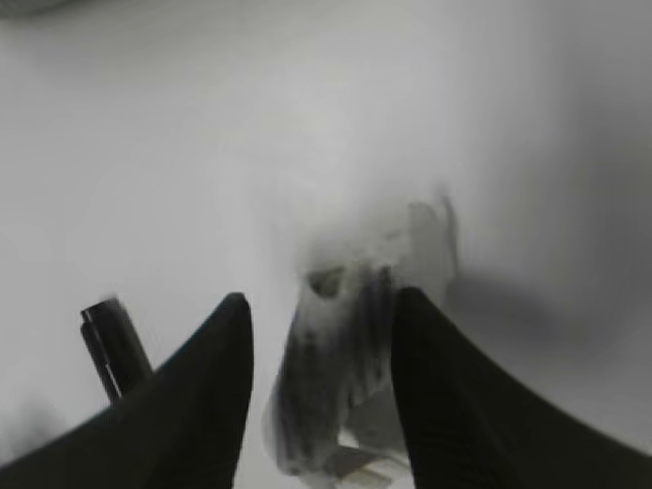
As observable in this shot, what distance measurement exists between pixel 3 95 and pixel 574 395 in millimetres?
193

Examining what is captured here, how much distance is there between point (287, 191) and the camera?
0.144 metres

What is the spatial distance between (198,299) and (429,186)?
0.079 meters

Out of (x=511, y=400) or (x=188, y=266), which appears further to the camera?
(x=188, y=266)

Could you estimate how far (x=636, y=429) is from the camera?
13.2cm

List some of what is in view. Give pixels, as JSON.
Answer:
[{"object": "waste paper", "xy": [352, 335]}]

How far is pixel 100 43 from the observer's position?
15.0 centimetres

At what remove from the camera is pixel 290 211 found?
0.145 meters

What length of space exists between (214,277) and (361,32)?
0.273ft

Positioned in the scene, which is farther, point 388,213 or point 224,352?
point 388,213

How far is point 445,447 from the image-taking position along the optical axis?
0.257 ft

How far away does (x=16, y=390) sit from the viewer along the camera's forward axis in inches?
7.16

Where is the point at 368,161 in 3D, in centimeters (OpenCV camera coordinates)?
(1.1, -1.8, 13.7)

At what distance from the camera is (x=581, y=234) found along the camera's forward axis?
0.128m

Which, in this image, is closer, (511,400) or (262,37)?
(511,400)

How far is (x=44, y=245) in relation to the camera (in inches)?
6.61

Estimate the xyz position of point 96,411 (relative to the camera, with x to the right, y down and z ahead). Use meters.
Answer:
(-0.081, 0.065, 0.175)

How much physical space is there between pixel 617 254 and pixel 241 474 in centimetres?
13.1
